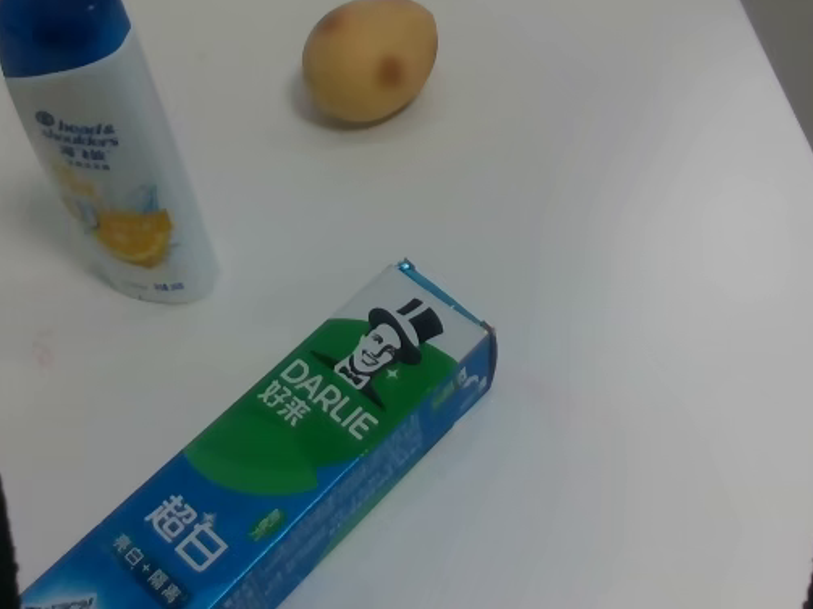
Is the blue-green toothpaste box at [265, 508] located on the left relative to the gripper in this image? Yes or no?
yes
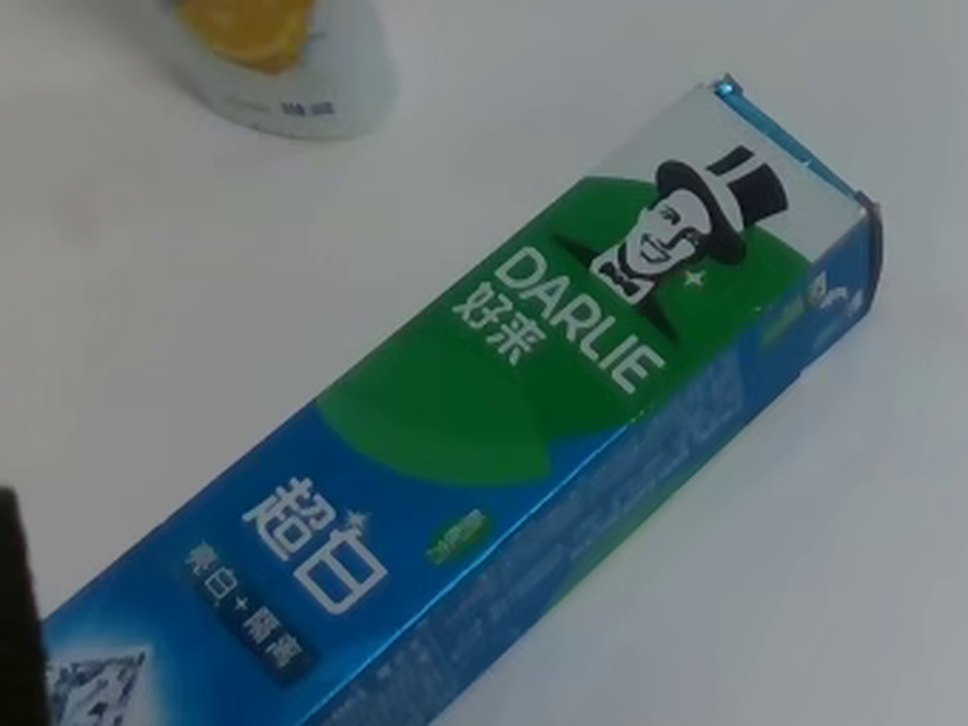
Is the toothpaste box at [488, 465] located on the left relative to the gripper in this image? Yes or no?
yes
